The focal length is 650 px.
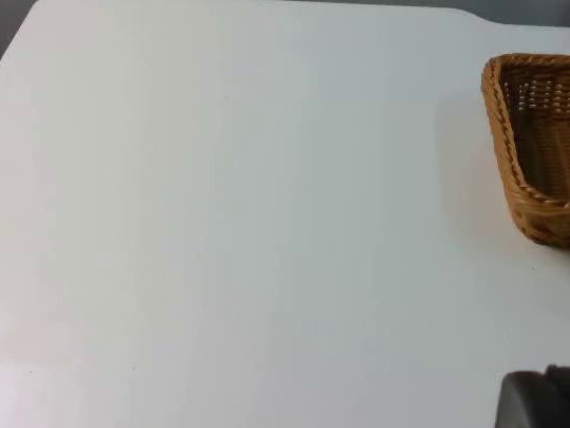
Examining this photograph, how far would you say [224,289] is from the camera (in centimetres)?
48.2

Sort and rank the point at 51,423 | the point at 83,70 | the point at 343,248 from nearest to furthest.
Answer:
the point at 51,423 < the point at 343,248 < the point at 83,70

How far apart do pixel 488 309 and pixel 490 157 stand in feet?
0.556

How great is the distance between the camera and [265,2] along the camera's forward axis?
0.766m

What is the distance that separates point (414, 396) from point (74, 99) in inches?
16.72

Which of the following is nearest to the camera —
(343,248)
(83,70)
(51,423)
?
(51,423)

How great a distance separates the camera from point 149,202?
543 mm

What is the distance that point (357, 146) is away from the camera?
23.45 inches

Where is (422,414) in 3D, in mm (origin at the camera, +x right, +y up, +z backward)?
(90, -131, -420)

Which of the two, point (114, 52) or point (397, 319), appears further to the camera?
point (114, 52)

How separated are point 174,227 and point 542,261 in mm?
293

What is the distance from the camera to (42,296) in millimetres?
475

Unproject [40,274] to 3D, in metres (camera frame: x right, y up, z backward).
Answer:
(-0.181, -0.045, -0.490)

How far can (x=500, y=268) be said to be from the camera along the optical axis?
1.638ft

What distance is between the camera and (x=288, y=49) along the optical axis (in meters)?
0.702

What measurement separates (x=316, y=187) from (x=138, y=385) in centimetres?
22.4

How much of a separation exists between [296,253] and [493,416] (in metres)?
0.186

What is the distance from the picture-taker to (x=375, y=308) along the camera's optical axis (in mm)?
472

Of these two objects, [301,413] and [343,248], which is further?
[343,248]

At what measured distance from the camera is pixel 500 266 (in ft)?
1.641

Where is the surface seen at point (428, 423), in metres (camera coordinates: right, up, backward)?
(0.093, -0.136, -0.416)

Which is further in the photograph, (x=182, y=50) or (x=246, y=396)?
(x=182, y=50)

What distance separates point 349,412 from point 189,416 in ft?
0.337
